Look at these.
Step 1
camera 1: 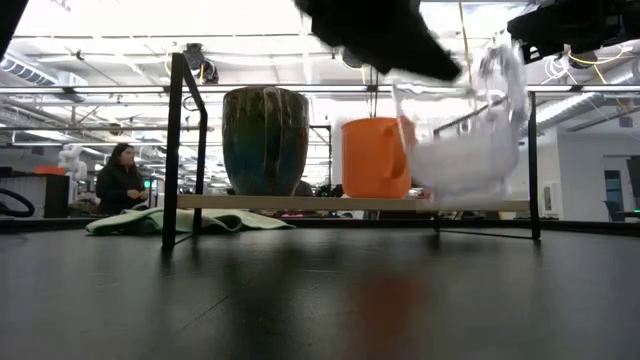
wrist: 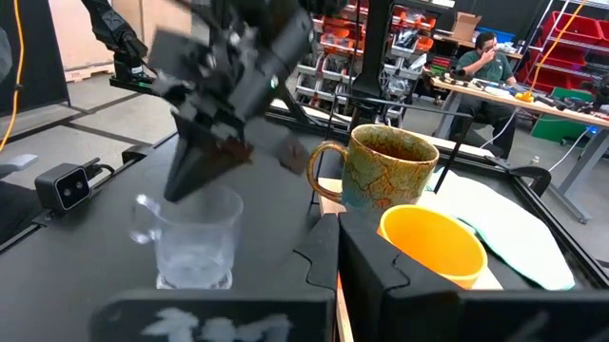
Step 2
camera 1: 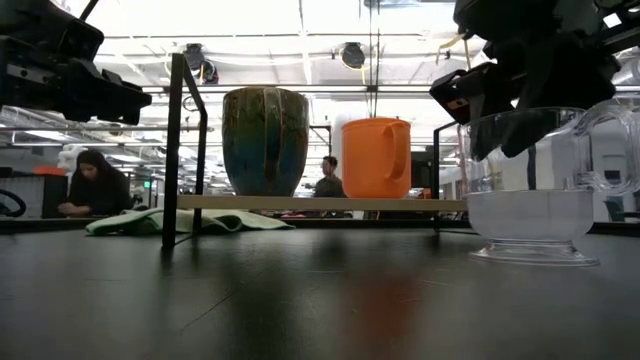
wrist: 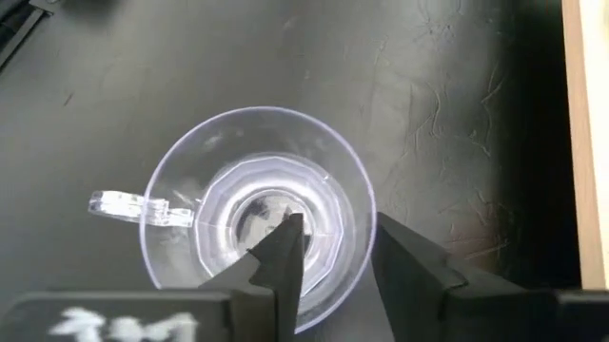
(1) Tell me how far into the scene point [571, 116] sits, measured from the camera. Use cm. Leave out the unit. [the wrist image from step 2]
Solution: 16.2
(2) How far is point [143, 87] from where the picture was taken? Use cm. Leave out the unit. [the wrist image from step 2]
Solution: 20.1
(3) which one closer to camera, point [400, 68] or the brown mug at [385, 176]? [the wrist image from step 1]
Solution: brown mug at [385, 176]
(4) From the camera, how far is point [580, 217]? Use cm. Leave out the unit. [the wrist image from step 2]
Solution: 15.0
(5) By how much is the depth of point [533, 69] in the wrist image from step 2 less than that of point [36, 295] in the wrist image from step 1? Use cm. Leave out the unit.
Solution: 7.7
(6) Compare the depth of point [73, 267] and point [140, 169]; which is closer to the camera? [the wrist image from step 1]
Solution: point [73, 267]
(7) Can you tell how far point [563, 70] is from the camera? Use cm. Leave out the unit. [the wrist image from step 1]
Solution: 368.1
